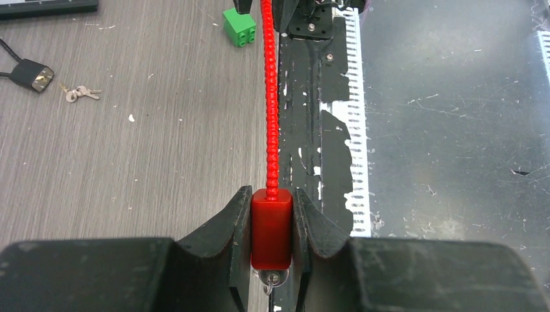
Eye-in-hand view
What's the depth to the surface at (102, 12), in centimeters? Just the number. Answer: 39.9
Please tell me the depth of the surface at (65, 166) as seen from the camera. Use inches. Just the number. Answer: 13.4
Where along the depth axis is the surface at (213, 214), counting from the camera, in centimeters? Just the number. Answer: 35.2
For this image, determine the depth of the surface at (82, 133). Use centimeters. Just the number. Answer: 35.4
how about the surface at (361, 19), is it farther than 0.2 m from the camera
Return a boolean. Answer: True
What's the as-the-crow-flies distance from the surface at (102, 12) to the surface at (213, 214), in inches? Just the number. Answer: 13.0
